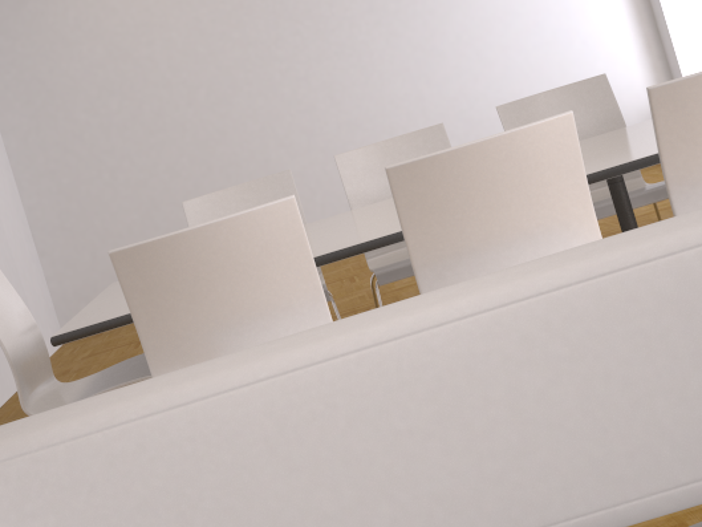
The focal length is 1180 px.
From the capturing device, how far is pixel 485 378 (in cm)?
122

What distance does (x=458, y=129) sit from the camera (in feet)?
30.4

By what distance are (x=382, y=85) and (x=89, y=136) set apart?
7.69 ft

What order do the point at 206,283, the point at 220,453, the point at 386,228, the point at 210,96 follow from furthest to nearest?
the point at 210,96, the point at 386,228, the point at 206,283, the point at 220,453

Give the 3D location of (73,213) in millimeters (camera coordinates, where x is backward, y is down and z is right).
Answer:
(-9157, -393, -2185)

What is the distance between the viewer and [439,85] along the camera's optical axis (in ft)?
30.3

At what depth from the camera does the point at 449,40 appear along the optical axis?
30.2 ft

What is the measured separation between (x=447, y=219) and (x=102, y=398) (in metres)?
1.71

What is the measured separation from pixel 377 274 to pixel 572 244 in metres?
1.55

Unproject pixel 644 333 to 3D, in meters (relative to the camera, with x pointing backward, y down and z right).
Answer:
(-1.22, 0.07, 0.29)

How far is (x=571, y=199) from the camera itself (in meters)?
2.94

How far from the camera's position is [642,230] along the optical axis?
1323 millimetres

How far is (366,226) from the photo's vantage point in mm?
3699

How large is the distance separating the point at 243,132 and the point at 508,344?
8.09 meters

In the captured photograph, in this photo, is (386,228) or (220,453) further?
(386,228)

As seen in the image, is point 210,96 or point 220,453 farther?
point 210,96

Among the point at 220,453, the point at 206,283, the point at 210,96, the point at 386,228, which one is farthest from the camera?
the point at 210,96

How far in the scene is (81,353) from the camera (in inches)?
328

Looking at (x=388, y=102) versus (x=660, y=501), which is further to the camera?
(x=388, y=102)

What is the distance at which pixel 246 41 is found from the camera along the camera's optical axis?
9097 mm

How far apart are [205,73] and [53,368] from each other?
2613mm

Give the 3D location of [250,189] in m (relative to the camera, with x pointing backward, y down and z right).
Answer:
(-4.88, -0.31, -0.42)
